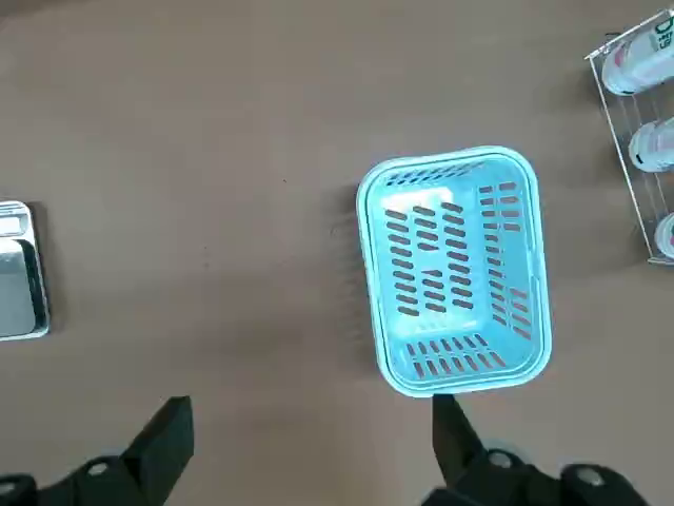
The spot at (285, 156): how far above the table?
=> around 0 millimeters
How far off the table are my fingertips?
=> around 448 millimeters
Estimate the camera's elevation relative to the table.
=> around 598 millimeters
